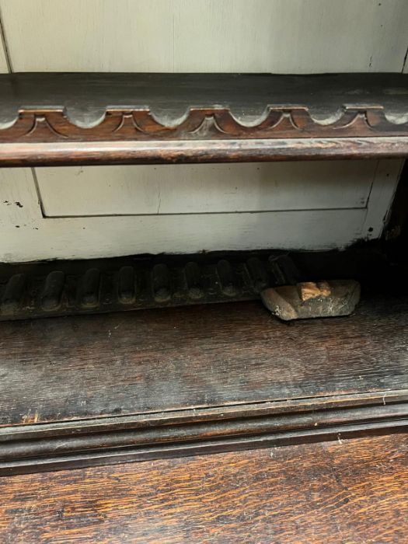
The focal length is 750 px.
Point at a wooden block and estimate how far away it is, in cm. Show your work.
Location: (312, 299)
Endpoints: (264, 303), (359, 295)
Span in pixels = sqrt((359 - 264)^2 + (303 - 295)^2) = 95 px
Actual span ≈ 11.5 cm
Depth = focal length * actual span / span in pixels = 750 * 11.5 / 95 = 90.8 cm
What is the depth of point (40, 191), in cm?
92.8
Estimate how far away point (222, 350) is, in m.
0.86
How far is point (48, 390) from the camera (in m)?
0.81
